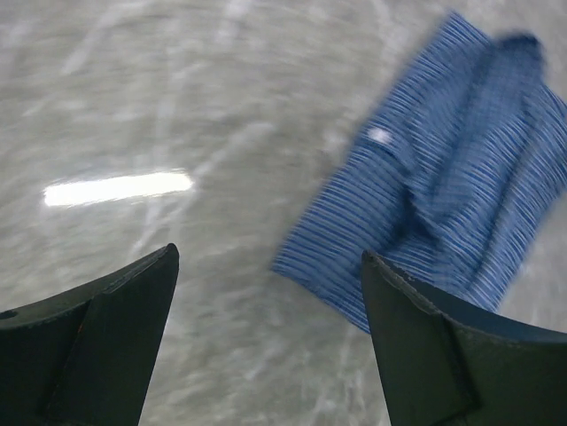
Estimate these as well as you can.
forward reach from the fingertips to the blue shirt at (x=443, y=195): 4.7 in
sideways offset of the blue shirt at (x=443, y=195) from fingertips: right 5.5 in
